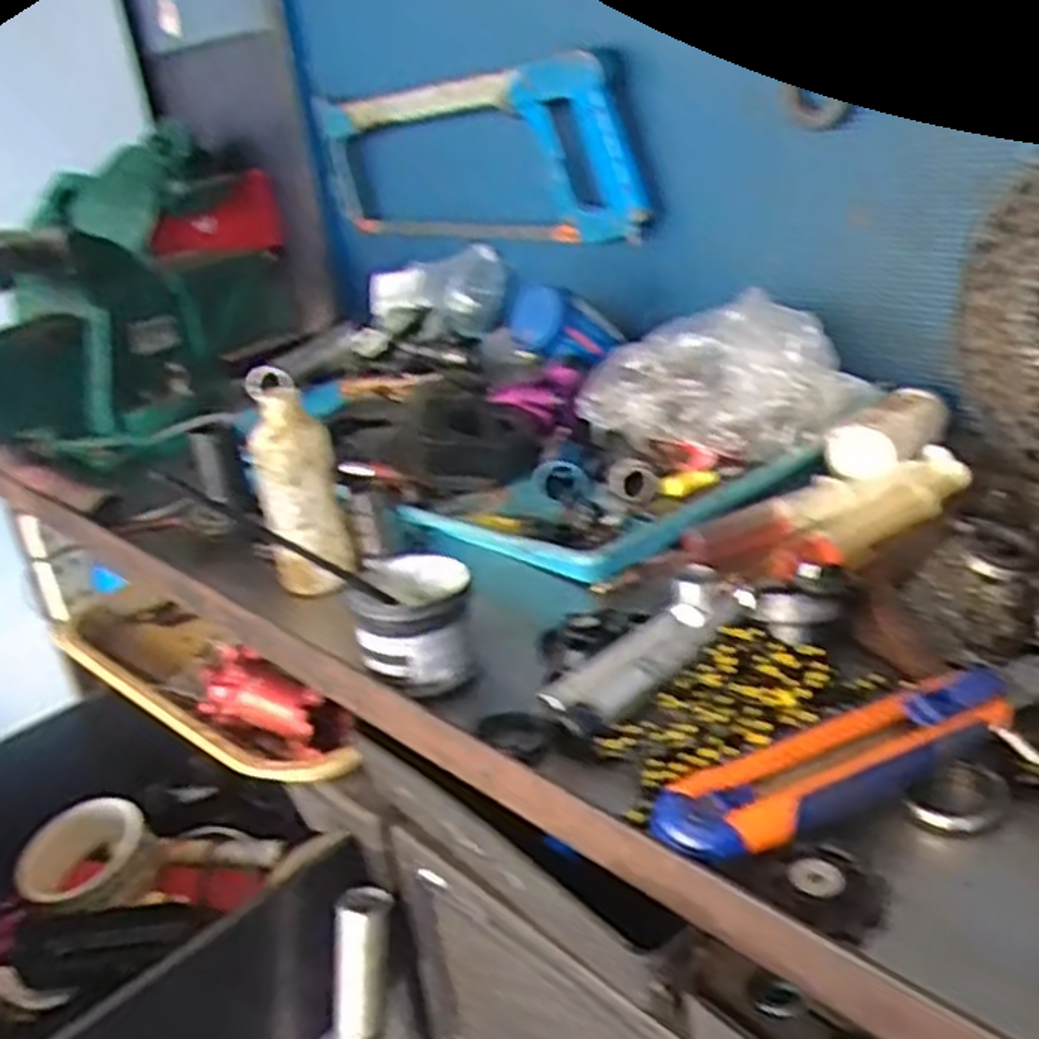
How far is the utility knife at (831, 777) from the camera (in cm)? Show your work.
Edges: (648, 834), (1007, 687)
Real span across the line of sight ≈ 13.9 cm
Span in pixels = √((1007 - 648)² + (834 - 687)²) = 388 px
Focal length ≈ 1020 px
Distance = focal length · real span / span in pixels = 1020 · 13.9 / 388 = 36.5 cm
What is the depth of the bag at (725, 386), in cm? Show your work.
Edges: (591, 428), (826, 335)
Real span across the line of sight ≈ 16.2 cm
Span in pixels = √((826 - 591)² + (428 - 335)²) = 253 px
Distance = focal length · real span / span in pixels = 1020 · 16.2 / 253 = 65.3 cm
